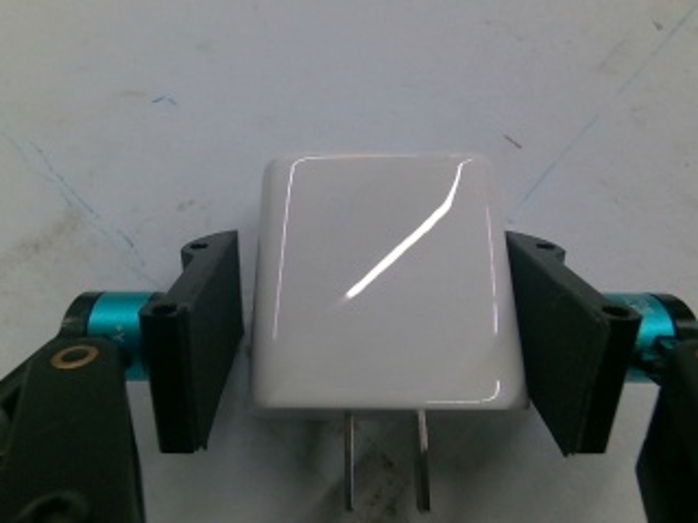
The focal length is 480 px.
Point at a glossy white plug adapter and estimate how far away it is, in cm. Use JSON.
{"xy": [382, 253], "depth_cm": 7.9}
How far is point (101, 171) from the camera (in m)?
0.125
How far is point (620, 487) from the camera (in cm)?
9.4
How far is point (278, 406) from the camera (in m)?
0.072
